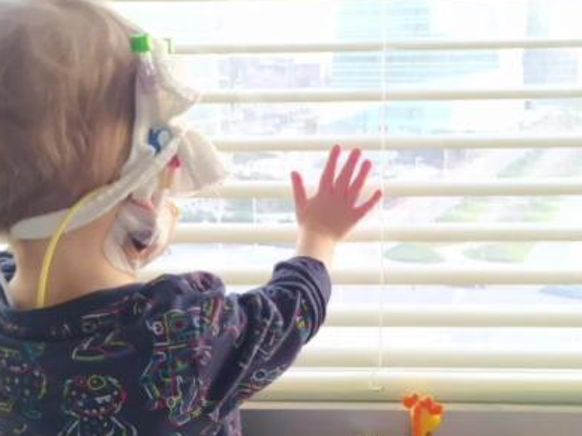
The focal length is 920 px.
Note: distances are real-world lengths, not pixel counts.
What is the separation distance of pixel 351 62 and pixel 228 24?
0.15 meters

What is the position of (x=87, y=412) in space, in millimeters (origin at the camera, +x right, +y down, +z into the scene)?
(-187, 180, 850)

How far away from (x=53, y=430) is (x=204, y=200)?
37 centimetres

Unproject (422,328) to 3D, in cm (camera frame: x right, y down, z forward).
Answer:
(16, 14, 114)

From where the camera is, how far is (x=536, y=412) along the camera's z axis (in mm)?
1131

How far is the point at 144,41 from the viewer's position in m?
0.91

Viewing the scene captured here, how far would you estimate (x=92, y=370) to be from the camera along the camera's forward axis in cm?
85

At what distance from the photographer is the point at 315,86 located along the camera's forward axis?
1.10 meters

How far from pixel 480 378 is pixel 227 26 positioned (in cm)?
53

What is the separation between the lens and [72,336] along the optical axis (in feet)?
2.81

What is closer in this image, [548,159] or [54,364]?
[54,364]

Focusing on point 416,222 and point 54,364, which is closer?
point 54,364

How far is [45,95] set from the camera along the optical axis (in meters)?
0.86

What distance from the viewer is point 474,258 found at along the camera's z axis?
44.4 inches

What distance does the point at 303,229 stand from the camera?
1096 millimetres

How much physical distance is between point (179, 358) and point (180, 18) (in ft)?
1.41

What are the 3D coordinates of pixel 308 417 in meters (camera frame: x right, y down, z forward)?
(0.02, 0.25, 1.15)

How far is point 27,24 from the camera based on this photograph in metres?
0.86

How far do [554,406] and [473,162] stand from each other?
12.8 inches

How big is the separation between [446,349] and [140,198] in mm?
449

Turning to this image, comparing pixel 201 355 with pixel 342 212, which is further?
pixel 342 212
